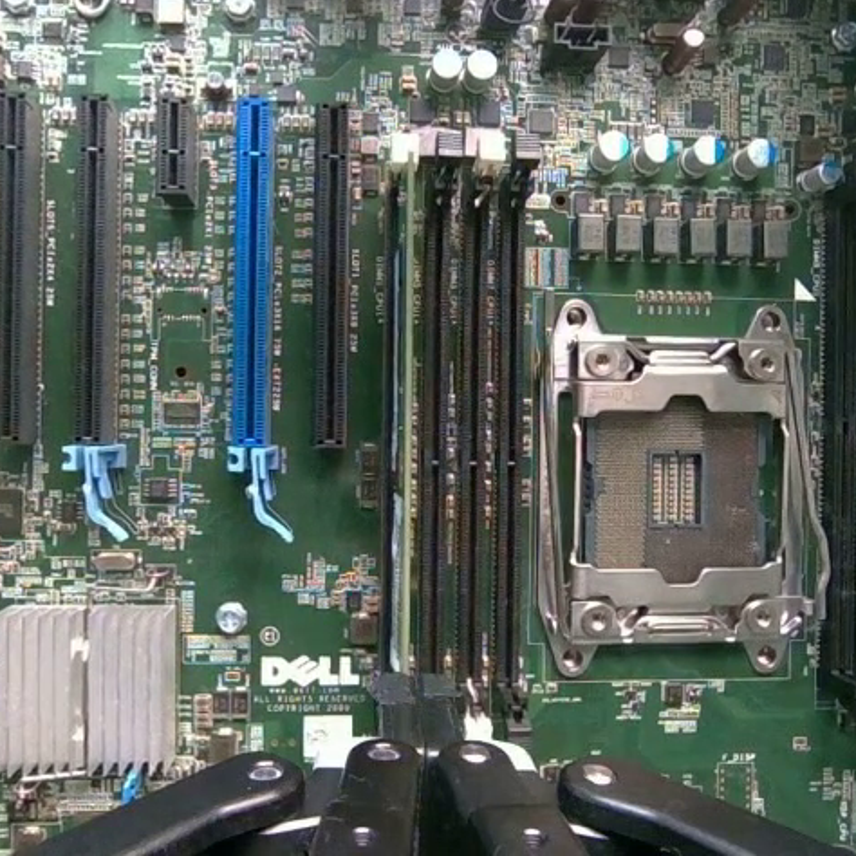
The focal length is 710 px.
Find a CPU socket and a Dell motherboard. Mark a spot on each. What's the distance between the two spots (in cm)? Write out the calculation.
CPU socket: at (683, 477), depth ~ 19.9 cm
Dell motherboard: at (192, 613), depth ~ 19.3 cm
Difference across the image ~ 14.1 cm
Depth difference = 19.9 - 19.3 = 0.6 cm
Total distance = sqrt(difference across the image**2 + depth difference**2) = sqrt(14.1**2 + 0.6**2) = 14.1 cm
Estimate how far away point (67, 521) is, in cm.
19.2
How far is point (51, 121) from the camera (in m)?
0.191
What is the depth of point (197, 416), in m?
0.194
